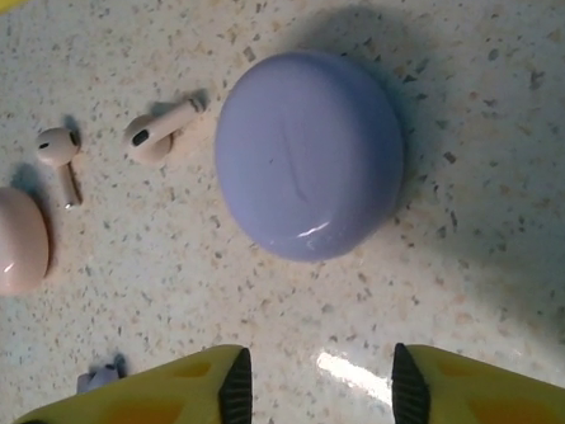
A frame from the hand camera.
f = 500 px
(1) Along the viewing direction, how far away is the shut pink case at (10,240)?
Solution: It's 216 millimetres away.
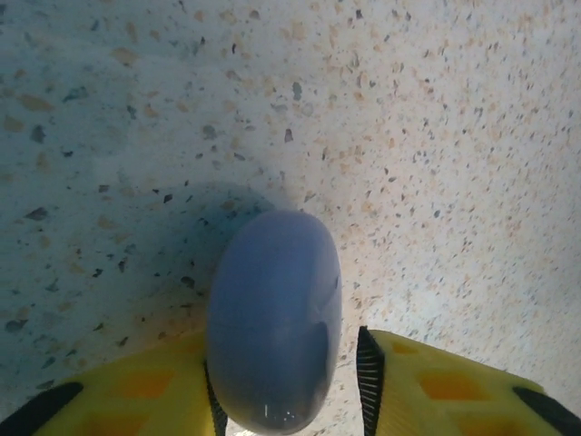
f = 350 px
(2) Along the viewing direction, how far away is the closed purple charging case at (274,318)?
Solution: It's 63 millimetres away.
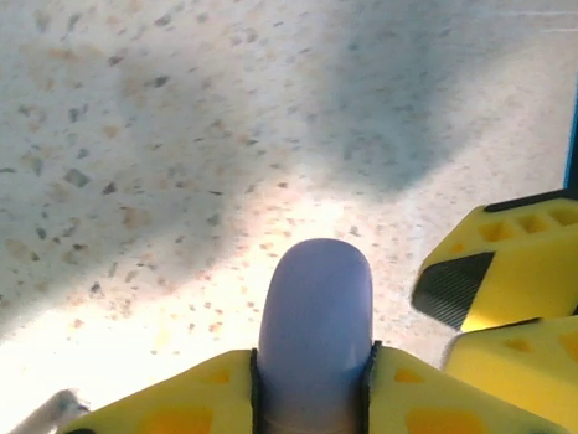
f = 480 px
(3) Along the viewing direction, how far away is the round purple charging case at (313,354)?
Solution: It's 78 millimetres away.
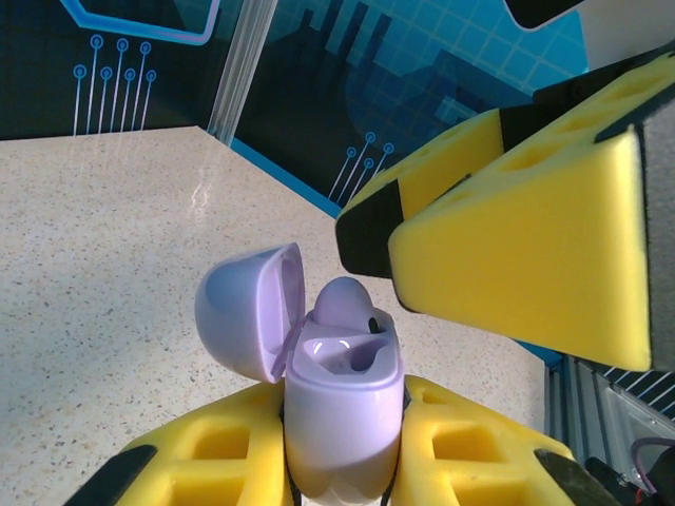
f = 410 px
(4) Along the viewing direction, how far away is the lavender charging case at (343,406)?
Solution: It's 61 millimetres away.
